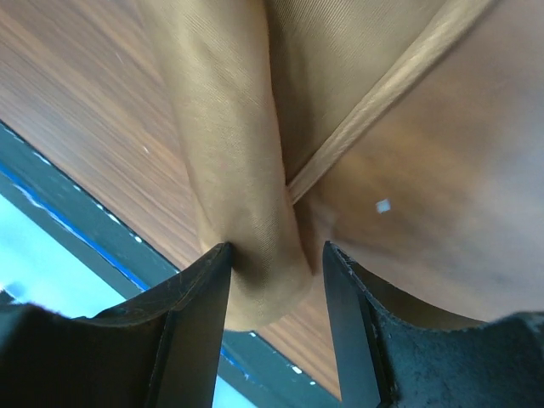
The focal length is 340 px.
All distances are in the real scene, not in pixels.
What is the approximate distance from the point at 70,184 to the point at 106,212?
0.119ft

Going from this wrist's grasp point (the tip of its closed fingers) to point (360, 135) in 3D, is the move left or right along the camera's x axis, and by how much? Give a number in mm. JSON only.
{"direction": "right", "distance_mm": 31}

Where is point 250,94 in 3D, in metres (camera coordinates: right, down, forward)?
(-0.010, -0.038, 0.112)

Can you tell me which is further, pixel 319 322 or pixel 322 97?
pixel 319 322

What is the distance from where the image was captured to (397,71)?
10.4 cm

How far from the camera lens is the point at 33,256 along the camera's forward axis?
0.394 metres

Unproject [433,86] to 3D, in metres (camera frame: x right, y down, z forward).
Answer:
(0.048, -0.038, 0.102)

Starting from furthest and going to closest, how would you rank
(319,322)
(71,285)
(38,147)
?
1. (71,285)
2. (38,147)
3. (319,322)

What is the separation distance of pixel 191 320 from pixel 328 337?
0.484 ft

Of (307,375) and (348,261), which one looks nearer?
(348,261)

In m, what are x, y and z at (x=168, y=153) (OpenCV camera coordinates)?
(-0.059, -0.030, 0.180)

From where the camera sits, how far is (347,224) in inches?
5.91

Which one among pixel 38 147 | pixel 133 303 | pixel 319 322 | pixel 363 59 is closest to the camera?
pixel 133 303

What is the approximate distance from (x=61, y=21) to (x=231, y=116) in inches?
4.61

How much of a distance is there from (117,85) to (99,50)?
1.7 cm

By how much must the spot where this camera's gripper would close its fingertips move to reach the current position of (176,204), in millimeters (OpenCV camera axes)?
(-61, -21, 55)

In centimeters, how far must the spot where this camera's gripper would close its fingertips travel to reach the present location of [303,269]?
2.1

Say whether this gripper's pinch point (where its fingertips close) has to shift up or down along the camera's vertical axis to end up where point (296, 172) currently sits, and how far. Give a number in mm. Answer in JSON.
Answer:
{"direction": "up", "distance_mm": 34}

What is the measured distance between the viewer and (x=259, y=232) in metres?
0.139

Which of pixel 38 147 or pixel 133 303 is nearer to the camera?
pixel 133 303

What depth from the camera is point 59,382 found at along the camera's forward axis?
0.040 metres

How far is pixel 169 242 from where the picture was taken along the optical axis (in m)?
0.235

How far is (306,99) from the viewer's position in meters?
0.124

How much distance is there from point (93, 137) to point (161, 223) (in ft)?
0.223

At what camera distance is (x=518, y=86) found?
0.092m

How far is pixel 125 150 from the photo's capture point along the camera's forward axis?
7.74 inches

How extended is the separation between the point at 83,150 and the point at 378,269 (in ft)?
0.651
